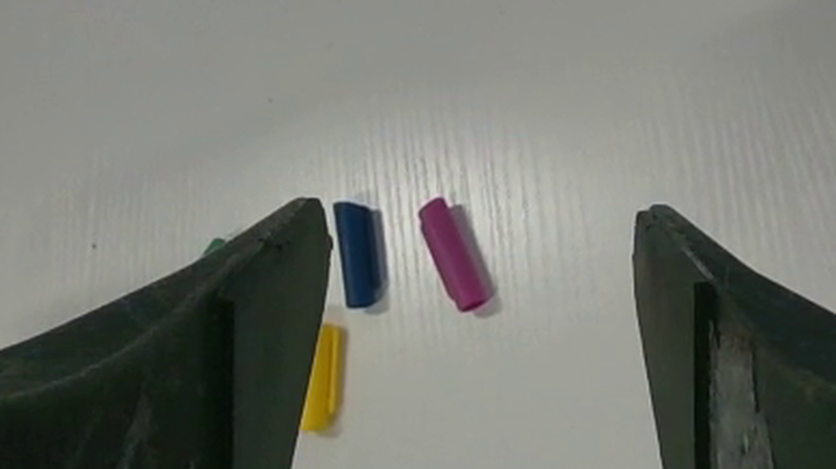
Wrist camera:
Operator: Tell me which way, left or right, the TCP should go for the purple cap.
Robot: For alignment with the purple cap, the direction of travel is left.
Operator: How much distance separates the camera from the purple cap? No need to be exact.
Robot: Along the camera's viewing axis, the purple cap is 0.30 m out.
